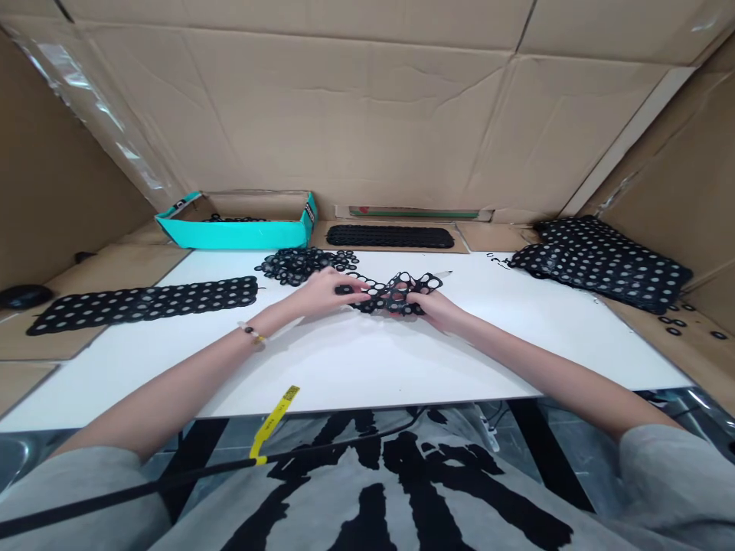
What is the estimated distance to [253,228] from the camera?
0.527 metres

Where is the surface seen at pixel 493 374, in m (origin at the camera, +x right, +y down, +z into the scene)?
(0.176, 0.183, 0.335)

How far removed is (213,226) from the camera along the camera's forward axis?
0.528 metres

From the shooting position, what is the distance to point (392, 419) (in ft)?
1.158

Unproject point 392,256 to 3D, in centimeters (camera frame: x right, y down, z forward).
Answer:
(6.0, -5.9, 57.9)

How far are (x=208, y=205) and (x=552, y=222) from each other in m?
0.938

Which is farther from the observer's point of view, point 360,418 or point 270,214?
point 270,214

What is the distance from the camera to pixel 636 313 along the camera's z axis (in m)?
0.429

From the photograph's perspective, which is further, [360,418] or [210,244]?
[210,244]

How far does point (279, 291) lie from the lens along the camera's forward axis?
0.481m

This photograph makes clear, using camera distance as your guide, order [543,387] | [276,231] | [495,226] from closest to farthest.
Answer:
[543,387] → [276,231] → [495,226]

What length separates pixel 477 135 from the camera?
0.522 metres

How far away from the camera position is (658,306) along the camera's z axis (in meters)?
0.427

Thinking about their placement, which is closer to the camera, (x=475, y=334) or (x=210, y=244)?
(x=475, y=334)

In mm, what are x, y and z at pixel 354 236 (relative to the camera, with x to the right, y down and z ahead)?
(-30, -132, 622)

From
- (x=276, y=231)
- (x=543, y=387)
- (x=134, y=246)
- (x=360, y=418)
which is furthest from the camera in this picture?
(x=134, y=246)

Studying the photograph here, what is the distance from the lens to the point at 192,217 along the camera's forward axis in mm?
642

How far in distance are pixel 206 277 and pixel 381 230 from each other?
16.19 inches

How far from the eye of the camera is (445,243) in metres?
0.612

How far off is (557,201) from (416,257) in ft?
1.611

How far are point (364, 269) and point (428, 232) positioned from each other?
24.3cm

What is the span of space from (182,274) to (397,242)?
18.15 inches

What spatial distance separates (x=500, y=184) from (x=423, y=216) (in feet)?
0.810
